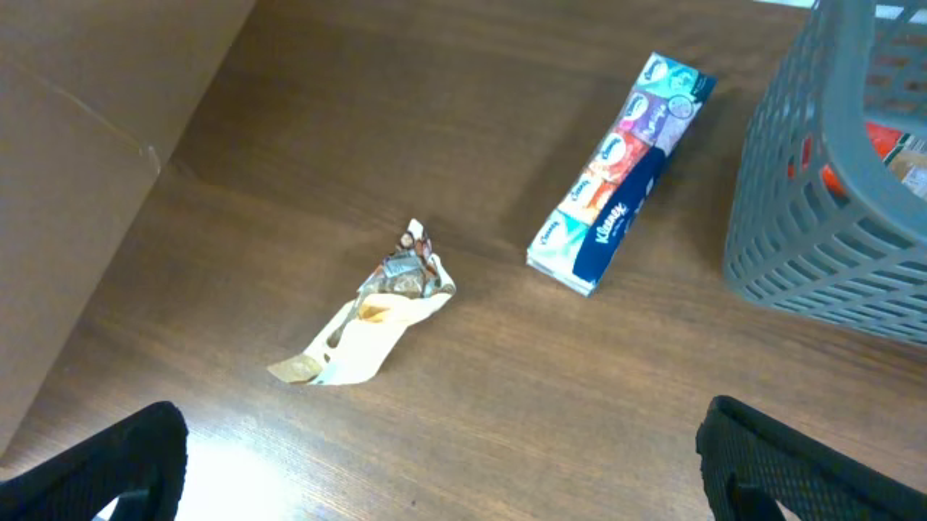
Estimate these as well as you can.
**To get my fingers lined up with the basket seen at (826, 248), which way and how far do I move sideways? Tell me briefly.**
Approximately 8.7 inches right.

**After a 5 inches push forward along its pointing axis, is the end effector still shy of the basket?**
yes

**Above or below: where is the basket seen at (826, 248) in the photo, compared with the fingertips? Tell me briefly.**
In the photo, the basket seen at (826, 248) is above the fingertips.

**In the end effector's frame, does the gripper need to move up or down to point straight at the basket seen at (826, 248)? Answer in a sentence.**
Move down.

